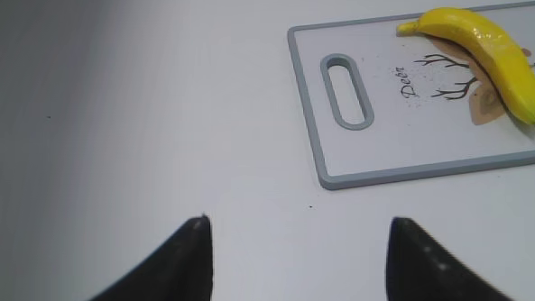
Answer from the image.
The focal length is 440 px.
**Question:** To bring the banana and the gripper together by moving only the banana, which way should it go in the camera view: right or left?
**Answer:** left

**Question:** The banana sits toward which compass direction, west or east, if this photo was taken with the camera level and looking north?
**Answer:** east

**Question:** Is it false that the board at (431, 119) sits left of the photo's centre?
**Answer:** yes

